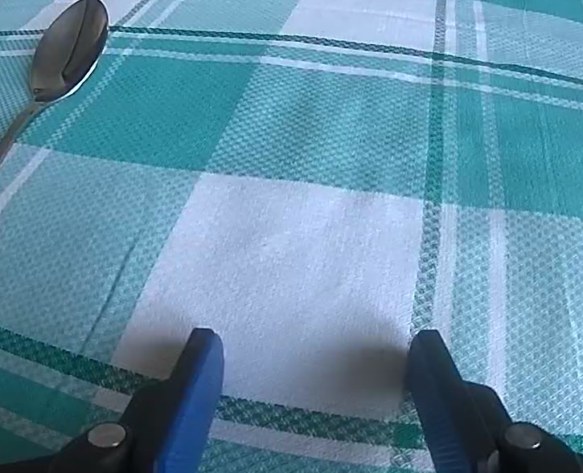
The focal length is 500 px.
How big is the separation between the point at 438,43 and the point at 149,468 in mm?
223

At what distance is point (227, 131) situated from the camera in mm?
184

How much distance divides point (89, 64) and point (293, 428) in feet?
0.603

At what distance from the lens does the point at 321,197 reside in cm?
16.2

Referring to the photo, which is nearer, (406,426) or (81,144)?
(406,426)

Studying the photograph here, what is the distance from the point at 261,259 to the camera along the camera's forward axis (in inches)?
5.79

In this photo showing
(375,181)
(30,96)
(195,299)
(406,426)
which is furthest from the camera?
(30,96)

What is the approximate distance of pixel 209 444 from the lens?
11.2 cm

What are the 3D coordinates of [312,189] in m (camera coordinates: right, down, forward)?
(0.007, -0.015, 0.164)

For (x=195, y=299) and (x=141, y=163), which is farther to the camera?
(x=141, y=163)

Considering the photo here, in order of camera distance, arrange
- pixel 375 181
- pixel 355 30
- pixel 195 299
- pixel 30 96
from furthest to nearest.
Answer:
pixel 355 30 → pixel 30 96 → pixel 375 181 → pixel 195 299

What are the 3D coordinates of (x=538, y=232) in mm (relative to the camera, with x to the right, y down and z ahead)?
(81, -1, 149)

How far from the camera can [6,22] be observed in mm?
267

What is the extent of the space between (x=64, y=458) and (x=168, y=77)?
0.177m

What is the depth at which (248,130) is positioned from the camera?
0.604ft

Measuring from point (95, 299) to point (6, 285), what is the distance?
0.113 ft

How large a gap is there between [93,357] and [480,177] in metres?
0.139

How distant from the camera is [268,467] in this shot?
0.356ft

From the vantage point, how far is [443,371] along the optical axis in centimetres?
9.8

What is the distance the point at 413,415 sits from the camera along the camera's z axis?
4.55 inches

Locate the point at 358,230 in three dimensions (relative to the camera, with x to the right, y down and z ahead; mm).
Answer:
(21, -2, 153)

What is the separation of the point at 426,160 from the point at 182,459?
132 millimetres
